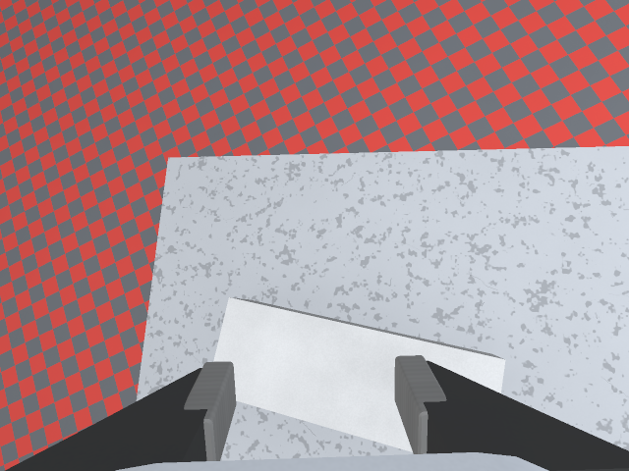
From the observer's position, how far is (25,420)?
265 mm

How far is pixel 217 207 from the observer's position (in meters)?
0.263

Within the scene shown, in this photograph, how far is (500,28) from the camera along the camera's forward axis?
0.247 m

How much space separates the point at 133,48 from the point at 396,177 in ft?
0.716

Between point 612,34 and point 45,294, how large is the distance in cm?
38.5

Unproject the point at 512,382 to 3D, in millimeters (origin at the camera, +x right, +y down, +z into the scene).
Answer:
(100, 75, 209)

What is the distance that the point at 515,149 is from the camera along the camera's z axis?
9.09 inches

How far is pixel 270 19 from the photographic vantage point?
0.283 meters

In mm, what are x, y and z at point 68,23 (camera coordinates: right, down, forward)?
(-193, -167, 323)

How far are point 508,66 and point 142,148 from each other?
0.786 ft

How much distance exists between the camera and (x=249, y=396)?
20.6cm

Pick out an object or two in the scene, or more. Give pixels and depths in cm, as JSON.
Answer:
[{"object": "block", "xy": [332, 368], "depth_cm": 20.0}]

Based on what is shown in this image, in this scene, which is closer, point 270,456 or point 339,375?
point 339,375

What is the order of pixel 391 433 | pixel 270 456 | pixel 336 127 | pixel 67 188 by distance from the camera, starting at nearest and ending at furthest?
pixel 391 433, pixel 270 456, pixel 336 127, pixel 67 188

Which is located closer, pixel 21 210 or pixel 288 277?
pixel 288 277

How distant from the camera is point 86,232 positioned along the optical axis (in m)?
0.282

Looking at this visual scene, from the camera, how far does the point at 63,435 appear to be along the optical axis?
0.844 ft

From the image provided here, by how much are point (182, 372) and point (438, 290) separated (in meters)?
0.158
